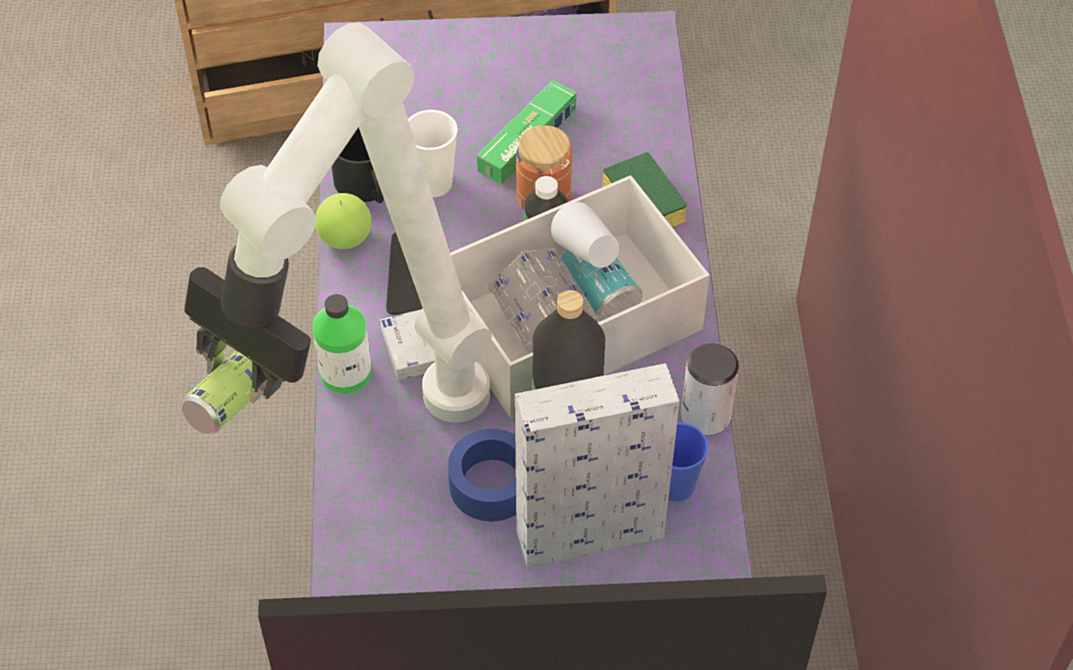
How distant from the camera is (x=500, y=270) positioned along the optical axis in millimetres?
2528

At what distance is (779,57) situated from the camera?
391.7cm

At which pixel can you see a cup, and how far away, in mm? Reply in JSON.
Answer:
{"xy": [435, 147], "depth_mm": 2567}

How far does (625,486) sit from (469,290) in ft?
1.477

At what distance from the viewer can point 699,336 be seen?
251.6cm

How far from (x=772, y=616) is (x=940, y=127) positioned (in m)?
0.804

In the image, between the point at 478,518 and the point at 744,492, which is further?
the point at 744,492

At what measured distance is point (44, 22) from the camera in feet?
13.039

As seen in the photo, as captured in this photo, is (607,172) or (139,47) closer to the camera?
(607,172)

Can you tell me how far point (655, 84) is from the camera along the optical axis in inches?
110.22

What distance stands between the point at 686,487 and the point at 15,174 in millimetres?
1928

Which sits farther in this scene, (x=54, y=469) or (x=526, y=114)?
(x=54, y=469)

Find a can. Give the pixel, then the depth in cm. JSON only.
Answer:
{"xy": [220, 395], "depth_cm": 203.5}

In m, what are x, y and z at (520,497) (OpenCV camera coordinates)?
(-0.019, 0.195, 2.220)

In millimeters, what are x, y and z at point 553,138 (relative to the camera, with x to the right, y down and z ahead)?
(24, -274, 2571)

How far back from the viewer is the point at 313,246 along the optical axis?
141.91 inches

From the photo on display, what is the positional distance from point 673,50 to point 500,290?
595 mm

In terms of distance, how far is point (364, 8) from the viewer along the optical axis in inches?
140.00

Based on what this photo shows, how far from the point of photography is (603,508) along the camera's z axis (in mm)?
2231
